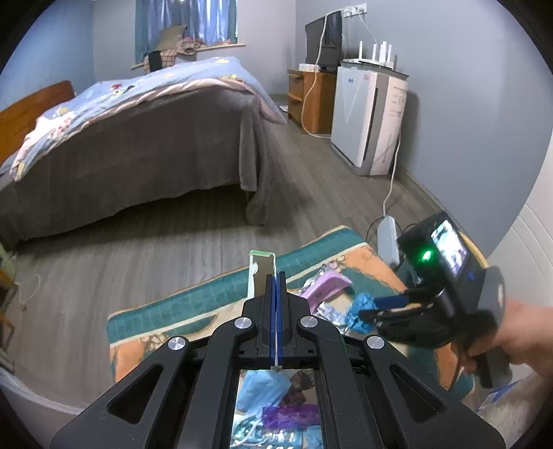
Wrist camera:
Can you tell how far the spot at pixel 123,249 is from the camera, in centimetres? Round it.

About 67 cm.

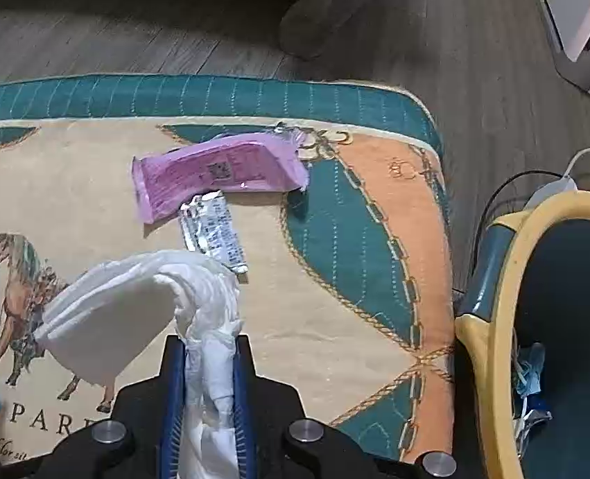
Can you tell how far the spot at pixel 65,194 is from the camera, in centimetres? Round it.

About 27 cm.

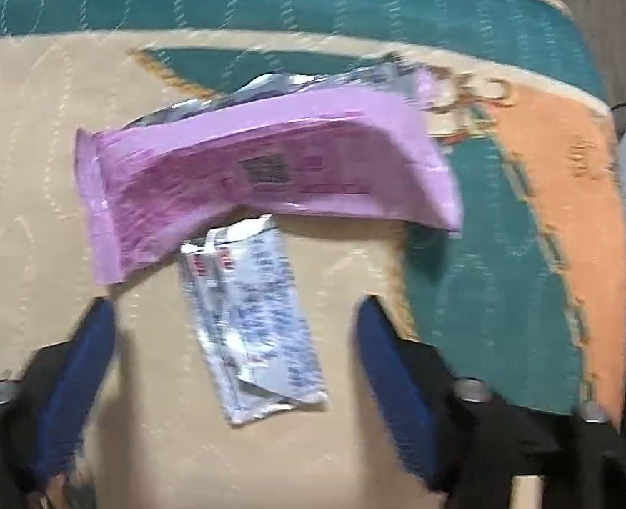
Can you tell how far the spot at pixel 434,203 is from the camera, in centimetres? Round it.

About 12 cm.

